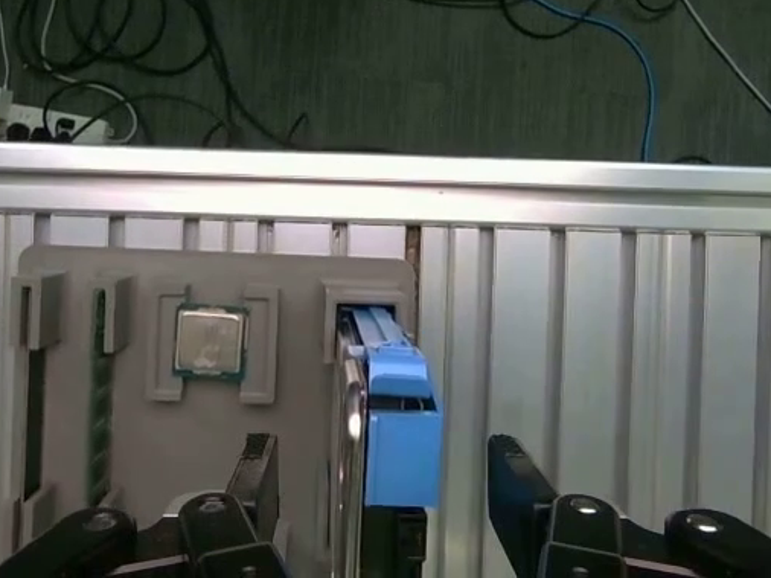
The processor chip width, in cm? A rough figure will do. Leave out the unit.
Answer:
3
